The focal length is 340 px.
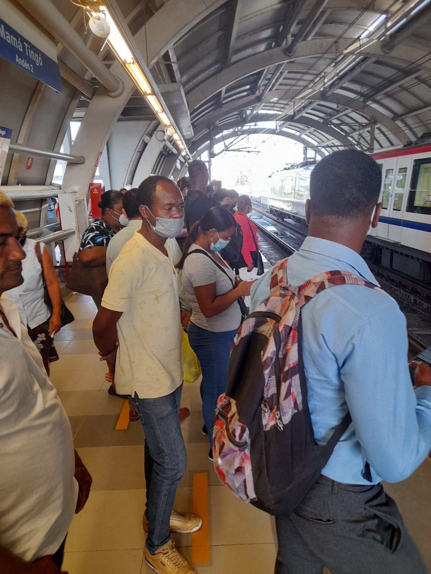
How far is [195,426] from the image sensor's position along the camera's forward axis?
10.5 feet

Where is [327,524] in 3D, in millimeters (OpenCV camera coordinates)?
(372, 789, 1119)

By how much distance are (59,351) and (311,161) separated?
16670mm

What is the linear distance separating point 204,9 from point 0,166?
13.4 feet

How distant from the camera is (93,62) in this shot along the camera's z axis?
423 cm

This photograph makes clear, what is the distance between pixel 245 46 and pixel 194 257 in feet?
34.9

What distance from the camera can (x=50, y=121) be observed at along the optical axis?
18.0 ft

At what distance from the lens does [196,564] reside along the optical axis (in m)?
2.01

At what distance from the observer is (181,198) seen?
2.07 m

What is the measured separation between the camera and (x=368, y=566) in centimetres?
112

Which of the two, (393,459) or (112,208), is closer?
(393,459)

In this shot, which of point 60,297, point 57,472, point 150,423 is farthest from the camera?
point 60,297

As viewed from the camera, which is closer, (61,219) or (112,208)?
(112,208)

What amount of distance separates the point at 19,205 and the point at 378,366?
599 centimetres

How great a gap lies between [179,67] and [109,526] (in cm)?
1001

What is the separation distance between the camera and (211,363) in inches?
100

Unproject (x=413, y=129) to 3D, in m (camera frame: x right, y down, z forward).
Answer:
(11.83, -9.42, 20.16)

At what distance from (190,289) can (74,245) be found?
16.6 feet

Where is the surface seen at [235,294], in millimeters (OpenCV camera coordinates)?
(145, 55, 2404)

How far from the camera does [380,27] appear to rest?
1000 cm

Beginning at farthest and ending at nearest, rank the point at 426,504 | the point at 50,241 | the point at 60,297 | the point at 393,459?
the point at 50,241, the point at 60,297, the point at 426,504, the point at 393,459

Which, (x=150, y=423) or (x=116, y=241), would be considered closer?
(x=150, y=423)

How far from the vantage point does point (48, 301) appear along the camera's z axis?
9.99ft
